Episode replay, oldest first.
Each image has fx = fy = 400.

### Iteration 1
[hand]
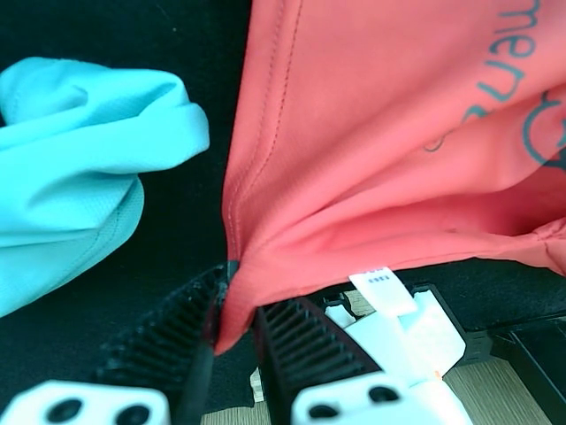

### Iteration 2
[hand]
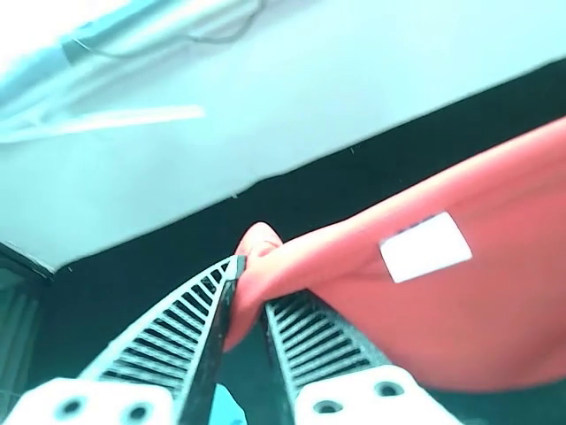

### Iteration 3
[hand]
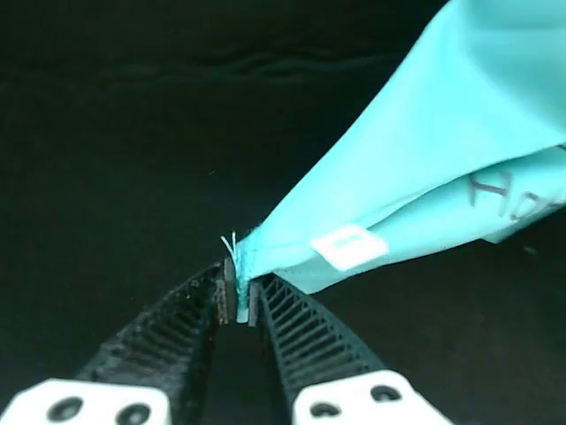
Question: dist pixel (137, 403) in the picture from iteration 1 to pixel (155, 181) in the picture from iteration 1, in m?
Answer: 0.136

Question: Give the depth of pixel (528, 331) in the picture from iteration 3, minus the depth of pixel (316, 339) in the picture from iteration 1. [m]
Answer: 0.123

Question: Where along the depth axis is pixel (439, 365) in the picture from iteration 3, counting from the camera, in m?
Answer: 0.229

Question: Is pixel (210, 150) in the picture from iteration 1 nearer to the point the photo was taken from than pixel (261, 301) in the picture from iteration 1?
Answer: Nope.

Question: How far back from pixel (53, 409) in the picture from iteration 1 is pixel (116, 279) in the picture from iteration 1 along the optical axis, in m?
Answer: 0.149

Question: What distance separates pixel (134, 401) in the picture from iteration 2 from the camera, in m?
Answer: 0.073

